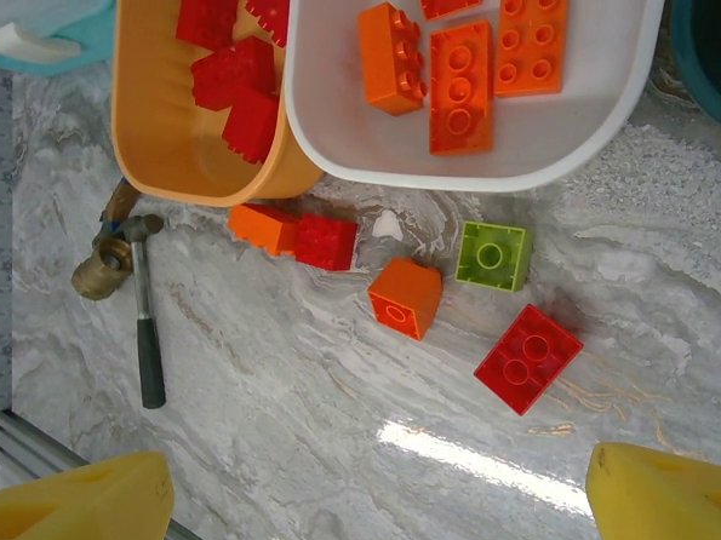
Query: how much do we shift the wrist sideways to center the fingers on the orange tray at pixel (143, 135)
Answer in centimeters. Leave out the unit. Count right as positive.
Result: -16.5
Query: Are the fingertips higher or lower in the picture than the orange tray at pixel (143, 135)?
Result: lower
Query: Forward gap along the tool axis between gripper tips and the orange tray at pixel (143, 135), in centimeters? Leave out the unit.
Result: 28.5
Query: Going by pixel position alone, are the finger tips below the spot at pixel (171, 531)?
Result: no
